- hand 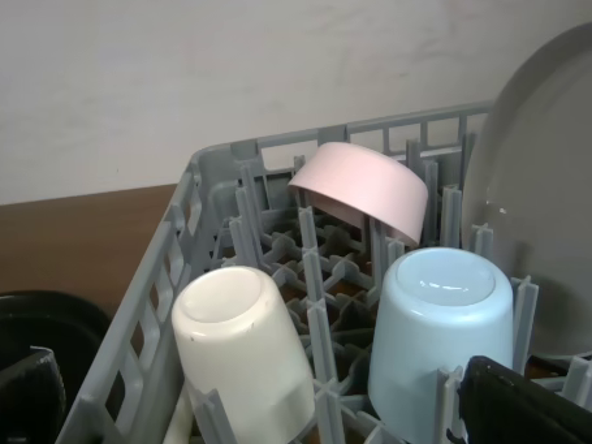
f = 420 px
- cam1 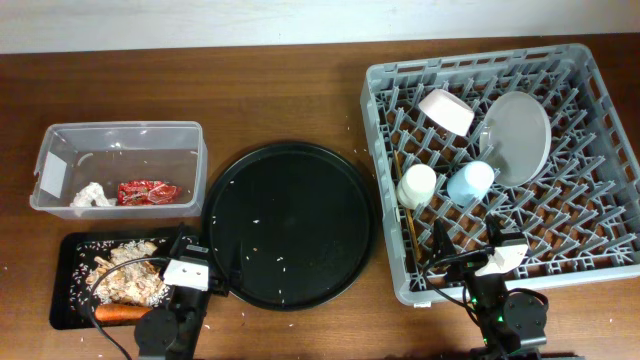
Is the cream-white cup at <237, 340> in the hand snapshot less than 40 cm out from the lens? Yes
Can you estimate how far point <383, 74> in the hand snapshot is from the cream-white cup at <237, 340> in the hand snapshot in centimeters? 46.9 cm
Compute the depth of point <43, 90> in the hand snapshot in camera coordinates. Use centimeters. 58.5 cm
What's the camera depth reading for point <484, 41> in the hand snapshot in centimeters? 54.6 cm
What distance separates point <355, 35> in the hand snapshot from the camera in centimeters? 54.5 cm
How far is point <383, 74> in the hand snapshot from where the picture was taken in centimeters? 56.9 cm
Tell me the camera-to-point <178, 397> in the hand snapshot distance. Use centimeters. 27.1 cm
